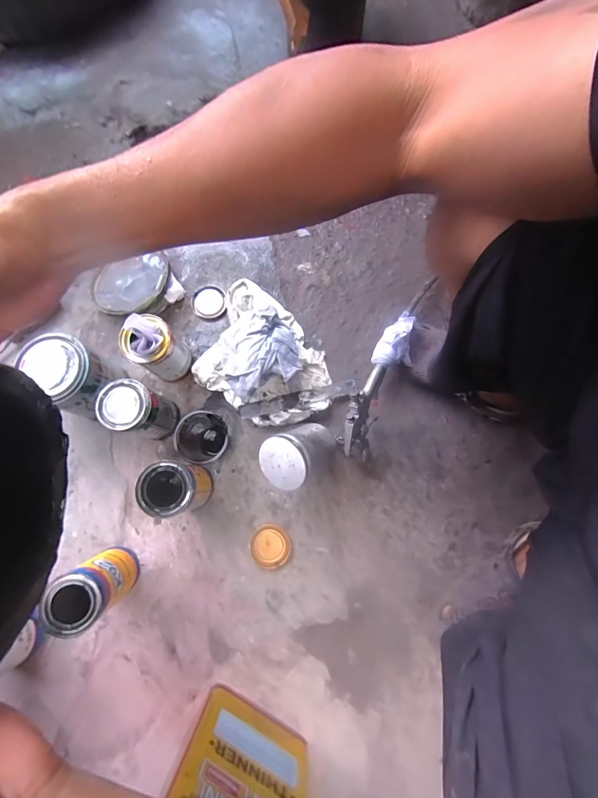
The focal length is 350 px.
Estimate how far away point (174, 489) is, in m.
0.484
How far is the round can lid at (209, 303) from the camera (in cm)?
65.0
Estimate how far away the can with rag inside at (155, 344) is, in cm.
55.2
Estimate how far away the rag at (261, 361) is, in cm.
58.3
